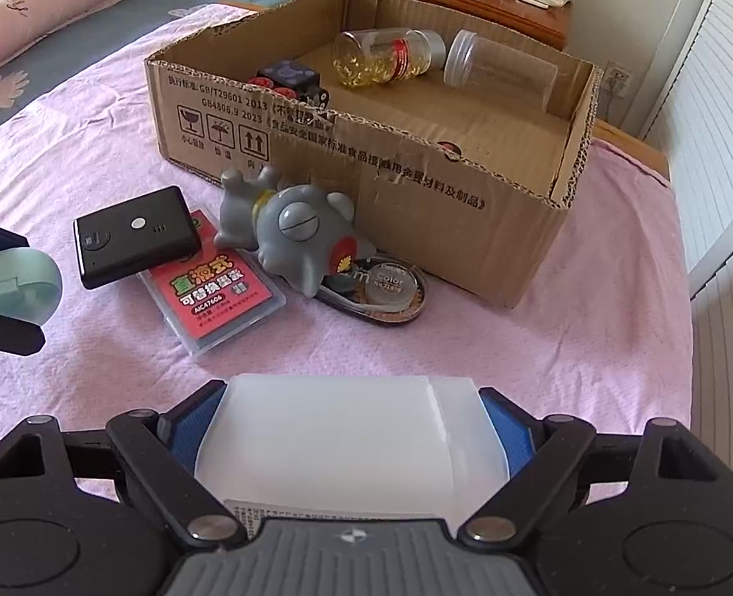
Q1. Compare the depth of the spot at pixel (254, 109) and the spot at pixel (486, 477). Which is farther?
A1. the spot at pixel (254, 109)

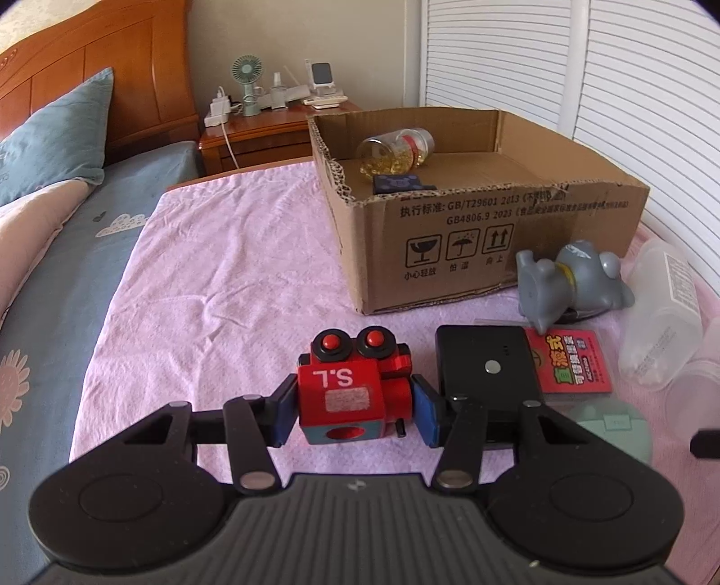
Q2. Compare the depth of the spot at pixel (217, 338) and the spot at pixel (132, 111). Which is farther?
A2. the spot at pixel (132, 111)

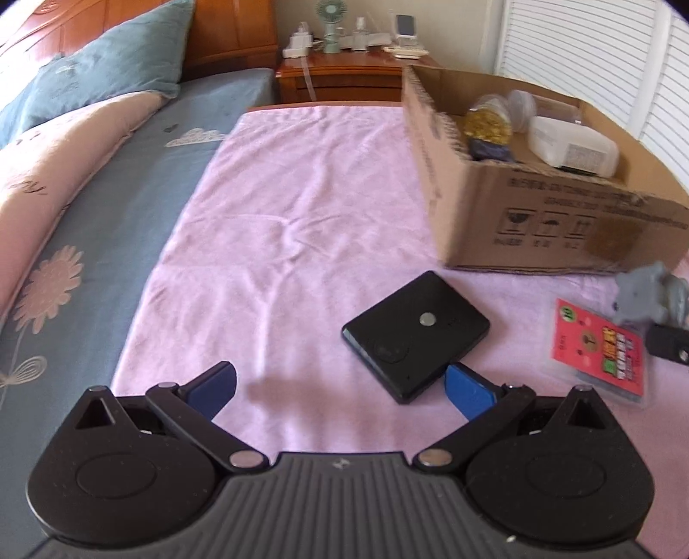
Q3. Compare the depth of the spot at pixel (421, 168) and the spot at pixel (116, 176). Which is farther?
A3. the spot at pixel (116, 176)

